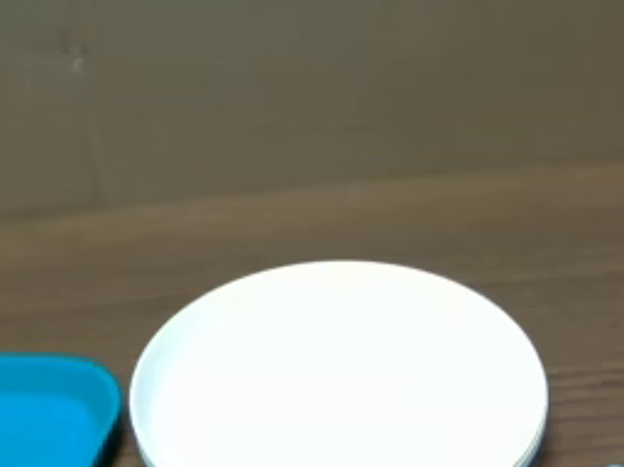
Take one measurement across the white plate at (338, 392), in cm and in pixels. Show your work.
True size ≈ 18.1 cm
Opposite edges: (130, 402), (546, 402)
Size in the image = 546 − 130 = 416 px
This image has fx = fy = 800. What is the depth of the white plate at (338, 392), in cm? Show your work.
Distance = focal length × true size / size in the image = 800 × 18.1 / 416 = 34.8 cm
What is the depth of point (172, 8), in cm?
59.1
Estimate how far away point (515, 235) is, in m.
0.51
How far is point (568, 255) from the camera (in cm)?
47.7
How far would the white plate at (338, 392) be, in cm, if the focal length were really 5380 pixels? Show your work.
Distance = focal length × true size / size in the image = 5380 × 18.1 / 416 = 234.1 cm
